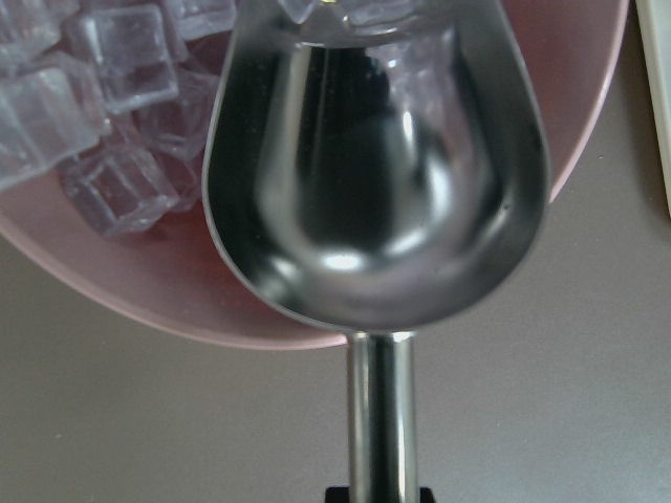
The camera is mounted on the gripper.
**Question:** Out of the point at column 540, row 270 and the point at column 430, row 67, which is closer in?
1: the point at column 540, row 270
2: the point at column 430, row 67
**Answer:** 2: the point at column 430, row 67

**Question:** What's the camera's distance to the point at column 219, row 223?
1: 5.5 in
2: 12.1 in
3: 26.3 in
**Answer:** 1: 5.5 in

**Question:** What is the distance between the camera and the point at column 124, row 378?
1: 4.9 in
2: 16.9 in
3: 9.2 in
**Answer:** 3: 9.2 in

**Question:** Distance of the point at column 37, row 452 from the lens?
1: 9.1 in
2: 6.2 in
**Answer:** 1: 9.1 in

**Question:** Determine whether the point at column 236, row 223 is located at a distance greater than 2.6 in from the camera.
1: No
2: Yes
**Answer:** 2: Yes

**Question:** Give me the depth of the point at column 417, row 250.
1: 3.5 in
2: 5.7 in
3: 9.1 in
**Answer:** 2: 5.7 in

